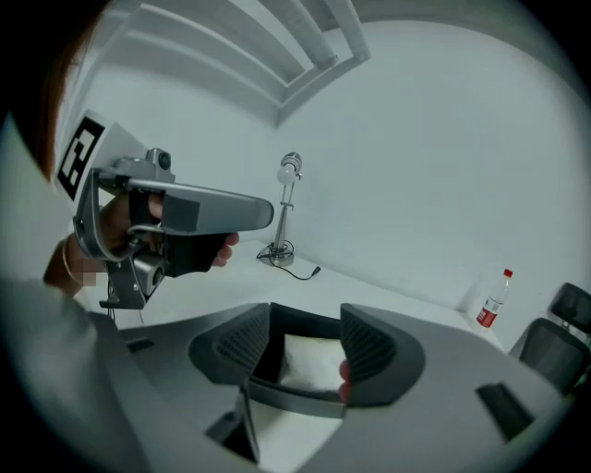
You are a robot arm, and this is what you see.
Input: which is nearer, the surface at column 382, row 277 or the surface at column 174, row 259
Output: I'd say the surface at column 174, row 259.
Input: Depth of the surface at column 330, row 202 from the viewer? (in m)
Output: Somewhere near 0.587 meters.
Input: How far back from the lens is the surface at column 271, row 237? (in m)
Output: It's 0.800 meters away.
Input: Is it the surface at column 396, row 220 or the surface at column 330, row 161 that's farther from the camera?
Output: the surface at column 330, row 161
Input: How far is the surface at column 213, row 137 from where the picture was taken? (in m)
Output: It's 0.481 meters away.
